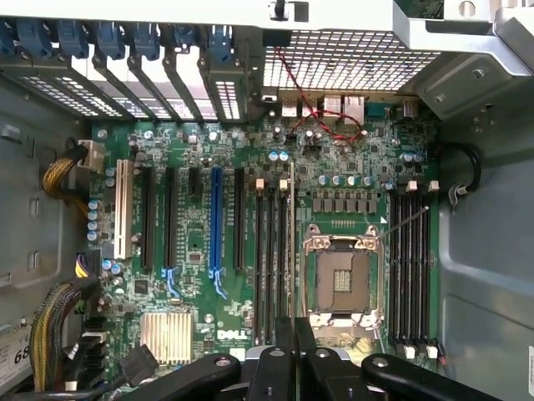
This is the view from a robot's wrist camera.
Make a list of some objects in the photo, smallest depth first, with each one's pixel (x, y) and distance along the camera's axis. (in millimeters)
1. black yellow cable bundle: [47, 353], 212 mm
2. black yellow cable bundle: [52, 179], 228 mm
3. red wire: [314, 114], 256 mm
4. black yellow cable bundle: [81, 269], 259 mm
5. black cable: [467, 149], 260 mm
6. white expansion slot: [124, 174], 283 mm
7. black RAM slot: [148, 190], 289 mm
8. black RAM slot: [171, 174], 290 mm
9. blue expansion slot: [214, 262], 291 mm
10. black RAM slot: [239, 175], 295 mm
11. black RAM slot: [258, 291], 297 mm
12. green motherboard: [209, 235], 299 mm
13. black RAM slot: [270, 239], 299 mm
14. black RAM slot: [282, 235], 300 mm
15. black RAM slot: [395, 241], 301 mm
16. black RAM slot: [425, 218], 302 mm
17. black RAM slot: [405, 246], 303 mm

